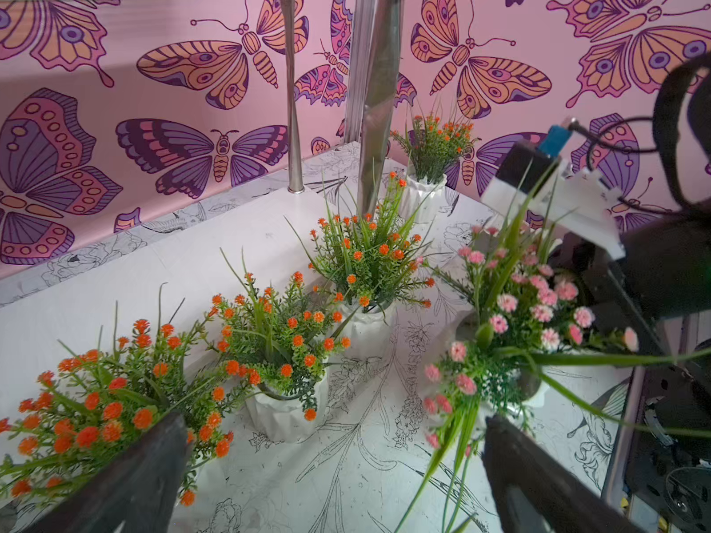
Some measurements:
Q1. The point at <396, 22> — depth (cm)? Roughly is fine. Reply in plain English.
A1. About 29 cm.

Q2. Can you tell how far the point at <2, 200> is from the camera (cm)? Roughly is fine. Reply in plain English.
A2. Around 40 cm.

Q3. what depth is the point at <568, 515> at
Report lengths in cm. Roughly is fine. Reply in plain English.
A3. About 7 cm.

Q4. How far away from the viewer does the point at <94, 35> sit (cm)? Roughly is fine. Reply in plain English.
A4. Depth: 39 cm.

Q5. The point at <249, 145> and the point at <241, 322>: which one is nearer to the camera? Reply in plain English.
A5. The point at <241, 322>, it seems.

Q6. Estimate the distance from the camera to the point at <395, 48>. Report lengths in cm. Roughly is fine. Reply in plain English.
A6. The point at <395, 48> sits about 31 cm away.

